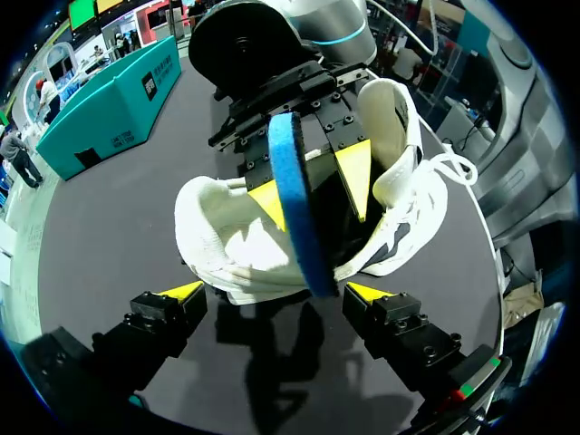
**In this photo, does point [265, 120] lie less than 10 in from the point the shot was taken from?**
yes

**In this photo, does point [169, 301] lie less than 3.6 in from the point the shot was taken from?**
yes

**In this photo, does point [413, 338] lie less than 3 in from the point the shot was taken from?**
yes

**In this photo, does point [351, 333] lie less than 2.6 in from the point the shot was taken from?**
no

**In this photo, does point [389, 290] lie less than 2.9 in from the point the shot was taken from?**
no

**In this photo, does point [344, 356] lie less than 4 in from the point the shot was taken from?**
no

